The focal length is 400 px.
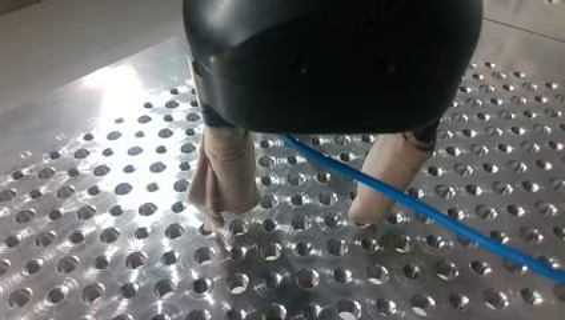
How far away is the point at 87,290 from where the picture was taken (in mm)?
163

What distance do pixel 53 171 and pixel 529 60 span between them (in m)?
0.309

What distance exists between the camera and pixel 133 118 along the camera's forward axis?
0.244 m

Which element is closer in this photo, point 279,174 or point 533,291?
point 533,291

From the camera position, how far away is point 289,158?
0.216 m

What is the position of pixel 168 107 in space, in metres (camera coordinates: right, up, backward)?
(-0.073, 0.040, -0.251)

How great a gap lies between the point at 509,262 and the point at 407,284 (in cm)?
4.5

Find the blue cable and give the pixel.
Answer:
(425,211)

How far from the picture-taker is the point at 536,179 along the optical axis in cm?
20.1

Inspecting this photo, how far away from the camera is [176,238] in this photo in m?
0.181

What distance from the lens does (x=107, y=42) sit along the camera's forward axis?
0.314 metres

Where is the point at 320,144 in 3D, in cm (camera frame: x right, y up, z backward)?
(1.8, 1.5, -22.3)

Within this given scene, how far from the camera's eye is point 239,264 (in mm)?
169

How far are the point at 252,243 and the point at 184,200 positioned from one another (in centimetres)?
4.3

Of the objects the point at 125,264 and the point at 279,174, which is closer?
the point at 125,264

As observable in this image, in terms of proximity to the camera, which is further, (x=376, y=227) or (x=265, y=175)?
(x=265, y=175)

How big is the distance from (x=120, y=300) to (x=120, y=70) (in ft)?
0.590

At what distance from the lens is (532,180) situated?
0.201 m
